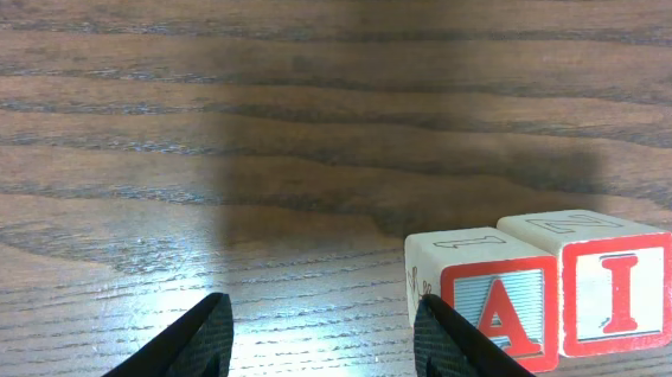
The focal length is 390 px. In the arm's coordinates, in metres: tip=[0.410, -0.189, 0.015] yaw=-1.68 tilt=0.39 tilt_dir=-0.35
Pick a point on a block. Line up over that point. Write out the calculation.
Block: at (614, 253)
Going straight down, the gripper lands at: (309, 281)
Offset right in the picture ≈ 0.072 m
Offset up in the picture ≈ 0.016 m
Picture right, in the arm's axes = (cos(yaw), sin(yaw)) = (cos(-1.68), sin(-1.68)) = (-0.109, -0.994)
Picture up, in the arm's axes = (-sin(yaw), cos(yaw)) = (0.994, -0.109)
Move = offset right × picture right + offset up × picture up = 0.072 × (-0.109, -0.994) + 0.016 × (0.994, -0.109) = (0.008, -0.073) m
Goal = tip + move = (0.410, -0.189) + (0.008, -0.073) = (0.418, -0.262) m
Distance to move = √(0.008² + (-0.073)²) = 0.073 m
Lined up before the move (within 0.02 m)? 0.073 ≥ 0.02, so no
